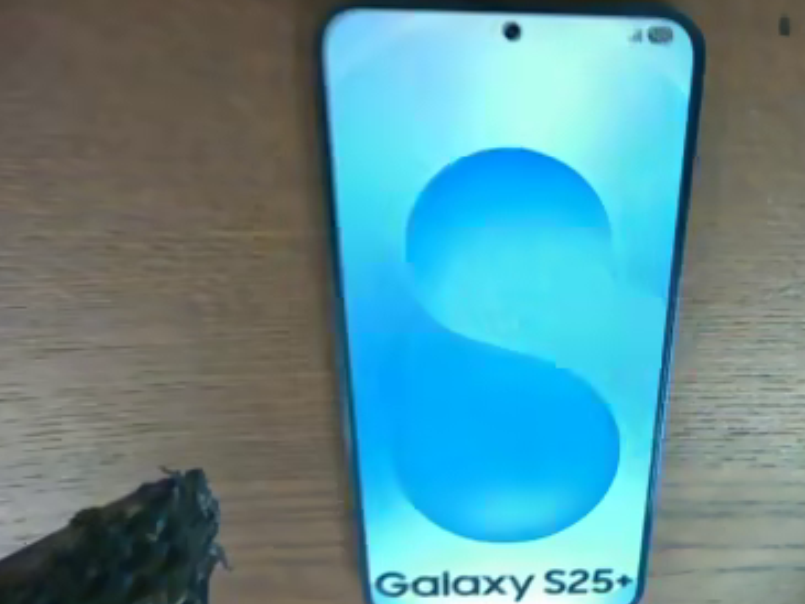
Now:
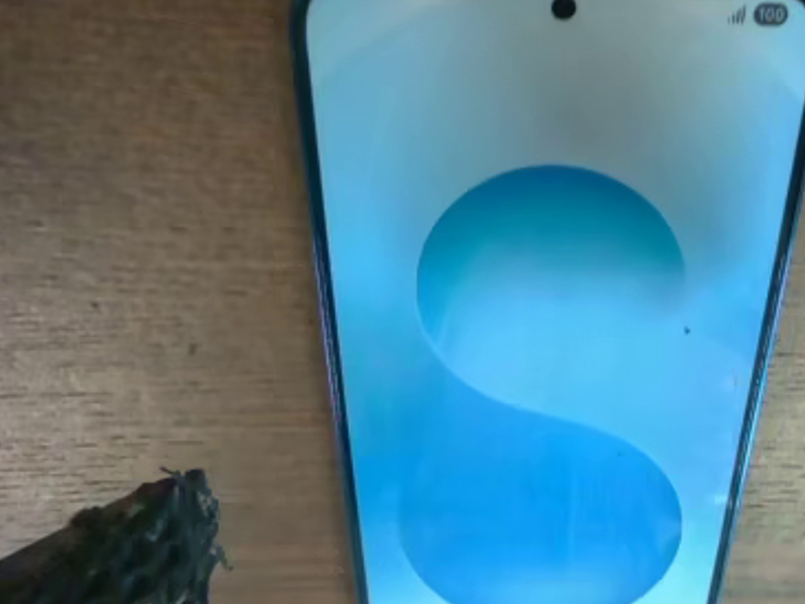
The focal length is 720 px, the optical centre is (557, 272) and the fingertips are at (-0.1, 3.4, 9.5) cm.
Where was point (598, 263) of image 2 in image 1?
[545, 225]
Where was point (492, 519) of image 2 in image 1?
[468, 444]
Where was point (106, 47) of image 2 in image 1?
[166, 65]
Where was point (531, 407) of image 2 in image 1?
[497, 344]
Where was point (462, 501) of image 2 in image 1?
[443, 429]
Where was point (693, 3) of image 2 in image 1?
[604, 27]
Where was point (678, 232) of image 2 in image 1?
[604, 200]
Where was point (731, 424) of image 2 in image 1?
[653, 355]
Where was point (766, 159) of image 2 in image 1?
[665, 142]
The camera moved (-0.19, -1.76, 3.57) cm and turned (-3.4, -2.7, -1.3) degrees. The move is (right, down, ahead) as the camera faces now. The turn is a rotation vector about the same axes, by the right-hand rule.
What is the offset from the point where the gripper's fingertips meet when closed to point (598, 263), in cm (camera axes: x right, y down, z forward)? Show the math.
Same point in image 1: (545, 225)
Lens distortion: small
Without the rotation = (545, 225) rotated by (3.4, 2.7, 1.3) degrees = (581, 182)
Parallax in y = 182 - 263 = -81 px
Pixels from centre = 182 - 272 = -90 px
Depth = (focal length * move down - pixels from centre * move ahead) / parallax = (720 * (-1.76) - (-90) * 3.57) / (-81) = (-1267.2 - (-321.3)) / (-81) = -945.9 / (-81) = 11.7 cm
Right of the camera = (x - centre x) * depth / focal length = (598 - 557) * 11.7 / 720 = 0.7 cm
Down from the camera = (y - centre y) * depth / focal length = (263 - 272) * 11.7 / 720 = -0.1 cm
From the fingertips = (right, down, depth) - fingertips = (0.7, -0.1, 11.7) - (-0.1, 3.4, 9.5) = (0.8, -3.5, 2.2) cm
Between the fingers? no
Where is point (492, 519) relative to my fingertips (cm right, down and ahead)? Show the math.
Same point in image 1: (468, 444)
Lens distortion: small
Without the rotation = (468, 444) rotated by (3.4, 2.7, 1.3) degrees = (500, 397)
Parallax in y = 397 - 519 = -122 px
Pixels from centre = 397 - 272 = 125 px
Depth = (focal length * move down - pixels from centre * move ahead) / parallax = (720 * (-1.76) - 125 * 3.57) / (-122) = (-1267.2 - 446.25) / (-122) = -1713.45 / (-122) = 14.0 cm
Right of the camera = (x - centre x) * depth / focal length = (492 - 557) * 14.0 / 720 = -1.3 cm
Down from the camera = (y - centre y) * depth / focal length = (519 - 272) * 14.0 / 720 = 4.8 cm
From the fingertips = (right, down, depth) - fingertips = (-1.3, 4.8, 14.0) - (-0.1, 3.4, 9.5) = (-1.2, 1.4, 4.5) cm
Between the fingers? no
